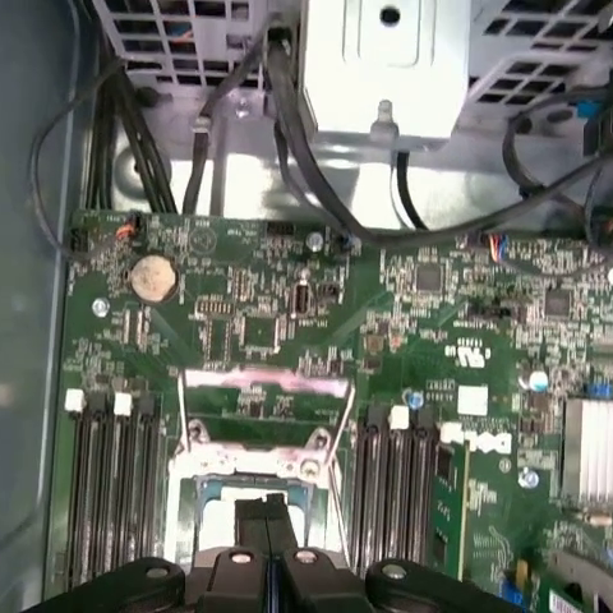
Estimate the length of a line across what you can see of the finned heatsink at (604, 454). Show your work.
Physical size ≈ 4.3 cm
Edges: (603, 502), (606, 401)
Size in pixels = √((606 - 603)² + (502 - 401)²) = 101 px
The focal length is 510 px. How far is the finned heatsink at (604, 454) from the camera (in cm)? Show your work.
Distance from the camera = focal length · physical size / size in pixels = 510 · 4.3 / 101 = 21.7 cm
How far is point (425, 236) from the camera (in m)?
0.219
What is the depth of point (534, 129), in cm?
24.4
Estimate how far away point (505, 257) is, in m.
0.226
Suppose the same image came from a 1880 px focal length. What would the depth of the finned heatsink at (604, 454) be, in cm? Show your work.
Distance from the camera = focal length · physical size / size in pixels = 1880 · 4.3 / 101 = 80.0 cm
